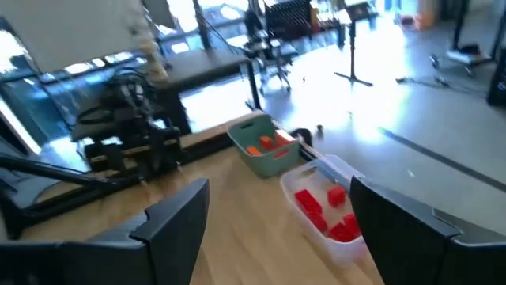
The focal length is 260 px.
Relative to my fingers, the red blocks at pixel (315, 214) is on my right.
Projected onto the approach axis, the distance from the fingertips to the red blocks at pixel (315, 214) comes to 32 cm.
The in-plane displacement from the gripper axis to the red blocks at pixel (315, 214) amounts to 10 cm to the right and 25 cm down.
